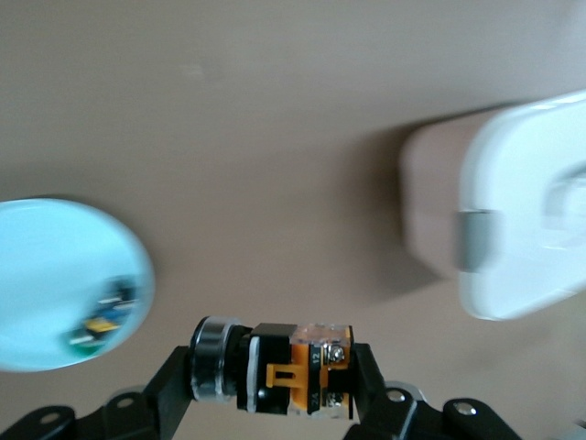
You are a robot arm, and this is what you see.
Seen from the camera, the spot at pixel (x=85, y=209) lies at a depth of 35.1 cm.
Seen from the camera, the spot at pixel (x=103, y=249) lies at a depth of 37.0 cm.
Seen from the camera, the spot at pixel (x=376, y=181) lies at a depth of 47.3 cm.
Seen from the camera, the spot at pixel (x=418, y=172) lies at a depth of 41.7 cm.
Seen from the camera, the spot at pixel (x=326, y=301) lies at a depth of 50.1 cm.
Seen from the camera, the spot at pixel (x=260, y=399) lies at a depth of 13.0 cm.
